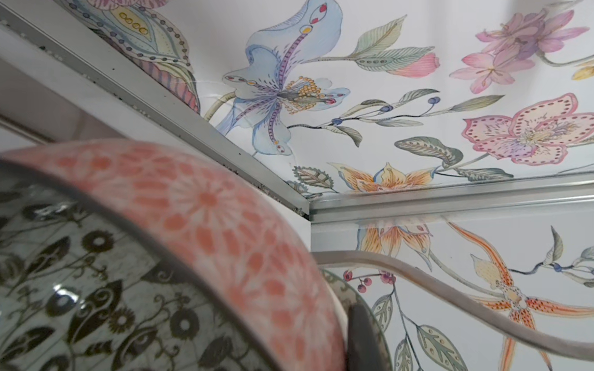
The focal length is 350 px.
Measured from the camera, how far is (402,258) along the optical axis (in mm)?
552

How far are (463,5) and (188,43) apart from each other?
199 mm

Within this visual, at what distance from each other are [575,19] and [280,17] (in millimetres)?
215

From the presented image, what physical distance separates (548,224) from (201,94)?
0.501m

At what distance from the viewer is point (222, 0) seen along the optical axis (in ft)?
0.715

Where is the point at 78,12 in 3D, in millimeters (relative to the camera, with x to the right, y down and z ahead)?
(-134, -101, 216)

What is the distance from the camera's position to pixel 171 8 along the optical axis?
0.727 ft

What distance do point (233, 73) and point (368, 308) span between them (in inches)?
15.85

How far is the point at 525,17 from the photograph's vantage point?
0.733 feet

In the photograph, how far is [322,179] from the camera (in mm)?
526

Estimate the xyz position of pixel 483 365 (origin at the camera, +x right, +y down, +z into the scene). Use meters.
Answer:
(0.251, 0.220, 0.479)

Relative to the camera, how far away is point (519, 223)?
19.72 inches

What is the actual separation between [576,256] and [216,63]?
0.523 metres

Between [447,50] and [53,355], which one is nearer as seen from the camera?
[53,355]

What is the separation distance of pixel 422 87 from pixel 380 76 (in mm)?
44

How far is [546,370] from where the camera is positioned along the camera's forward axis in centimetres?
45.2

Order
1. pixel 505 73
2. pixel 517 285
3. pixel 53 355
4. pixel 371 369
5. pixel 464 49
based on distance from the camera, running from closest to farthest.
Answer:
pixel 371 369 → pixel 53 355 → pixel 464 49 → pixel 505 73 → pixel 517 285

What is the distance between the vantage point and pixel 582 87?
292 mm

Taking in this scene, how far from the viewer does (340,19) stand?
0.775ft

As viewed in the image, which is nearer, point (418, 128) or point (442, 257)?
point (418, 128)

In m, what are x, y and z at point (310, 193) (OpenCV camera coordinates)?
(0.024, 0.009, 0.572)

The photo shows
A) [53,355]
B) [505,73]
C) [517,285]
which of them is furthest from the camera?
[517,285]

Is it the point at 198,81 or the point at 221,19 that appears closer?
the point at 221,19
